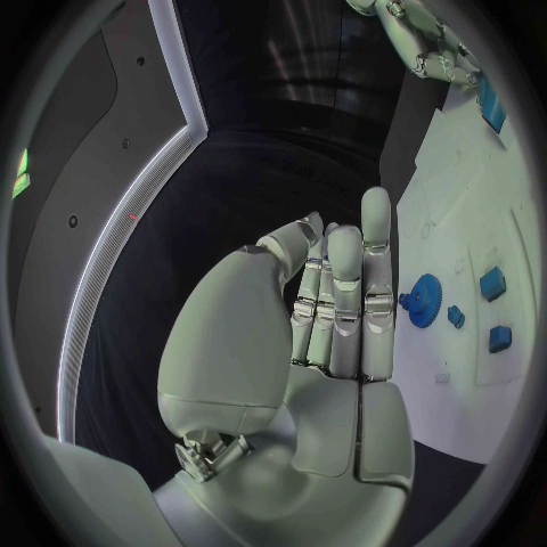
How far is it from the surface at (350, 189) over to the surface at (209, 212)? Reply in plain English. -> ~883 millimeters
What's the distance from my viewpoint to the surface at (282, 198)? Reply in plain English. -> The camera is 850 millimeters from the surface at (282, 198).
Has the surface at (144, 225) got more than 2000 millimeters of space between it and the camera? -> No
